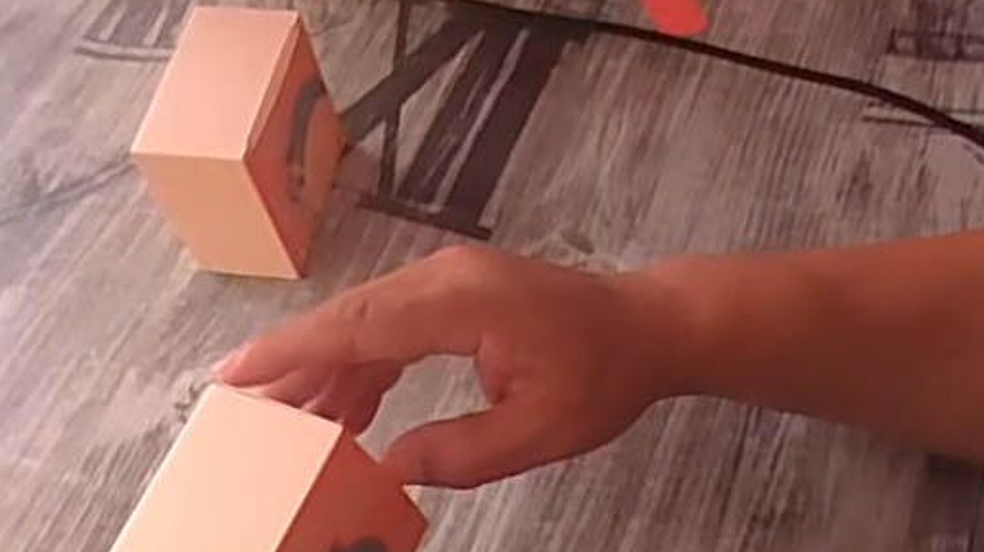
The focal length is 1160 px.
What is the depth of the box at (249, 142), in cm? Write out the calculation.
Edge pixels: (239, 7), (241, 278)
Actual size ≈ 12.4 cm
Apparent size = √((241 - 239)² + (278 - 7)²) = 271 px
Distance = focal length · actual size / apparent size = 1160 · 12.4 / 271 = 53.1 cm
